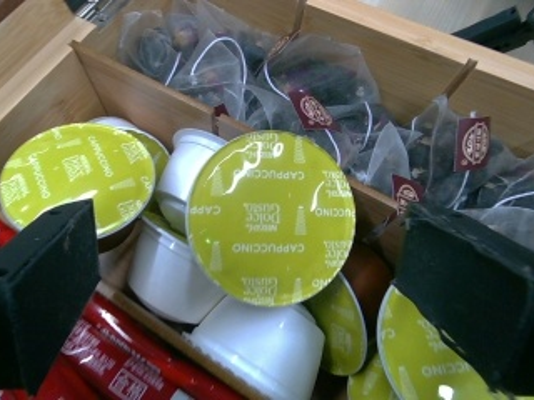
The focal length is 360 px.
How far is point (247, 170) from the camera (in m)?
0.11
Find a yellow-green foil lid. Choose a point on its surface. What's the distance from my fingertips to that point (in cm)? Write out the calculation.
Where the fingertips would meet: pixel (246, 224), depth ≈ 11.4 cm
Yellow-green foil lid: pixel (271, 219), depth ≈ 10.9 cm
Ahead = object depth - fingertip depth = 10.9 - 11.4 = -0.5 cm
Right of the fingertips ≈ 0.7 cm
Down from the fingertips ≈ -0.2 cm
Straight-line distance = √(ahead² + right² + down²) = √((-0.5)² + 0.7² + (-0.2)²) = 0.9 cm
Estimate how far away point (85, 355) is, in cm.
10.6
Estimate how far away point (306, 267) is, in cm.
11.0
